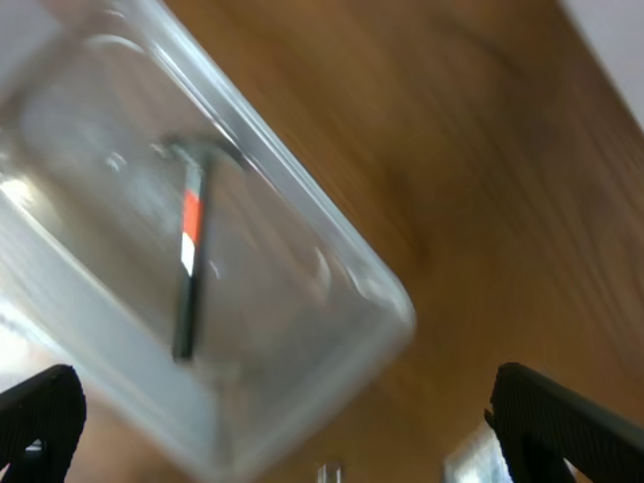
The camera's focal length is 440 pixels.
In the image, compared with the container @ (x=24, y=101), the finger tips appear lower.
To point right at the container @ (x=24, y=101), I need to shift 19 centimeters left and 3 centimeters up.
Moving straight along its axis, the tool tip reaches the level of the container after 27 centimeters.
